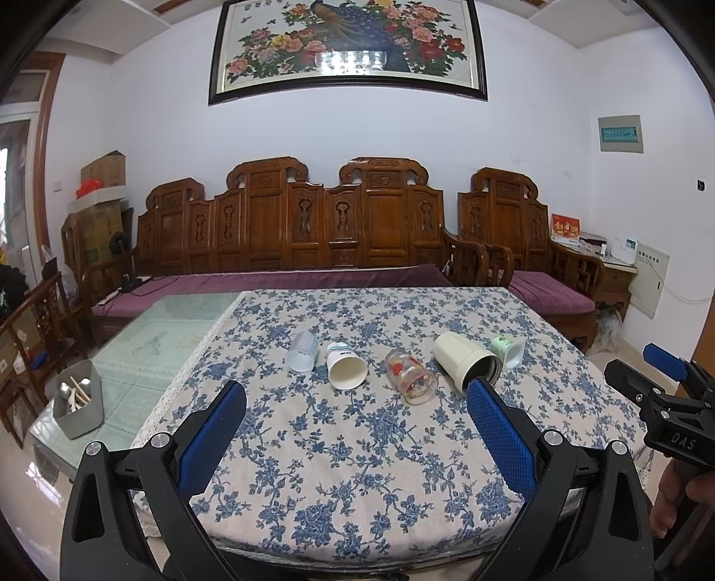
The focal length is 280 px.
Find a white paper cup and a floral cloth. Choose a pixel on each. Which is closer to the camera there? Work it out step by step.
White paper cup: at (346, 366), depth ≈ 48.2 cm
Floral cloth: at (329, 479), depth ≈ 31.5 cm
Depths: 31.5 < 48.2
Answer: floral cloth
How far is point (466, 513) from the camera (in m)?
0.250
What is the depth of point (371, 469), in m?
0.331
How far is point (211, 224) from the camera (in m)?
1.516
